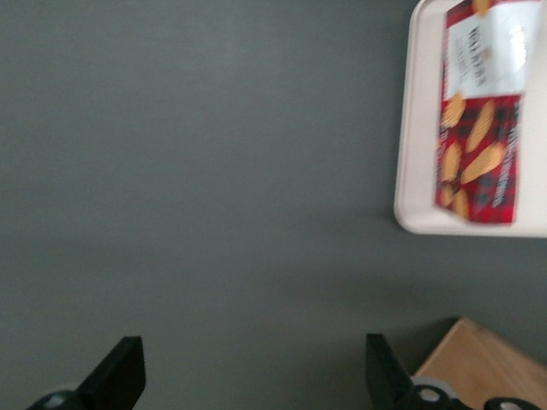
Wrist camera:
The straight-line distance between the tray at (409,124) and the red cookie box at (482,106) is 96 millimetres.
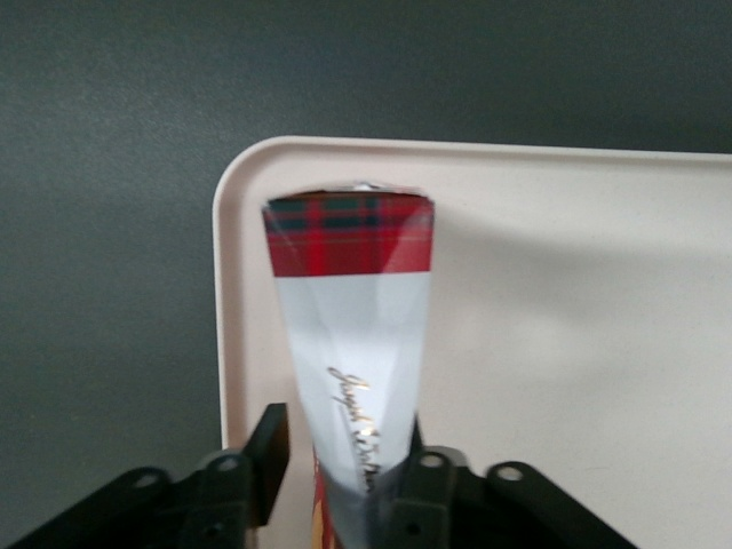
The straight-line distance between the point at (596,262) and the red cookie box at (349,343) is 158 millimetres.
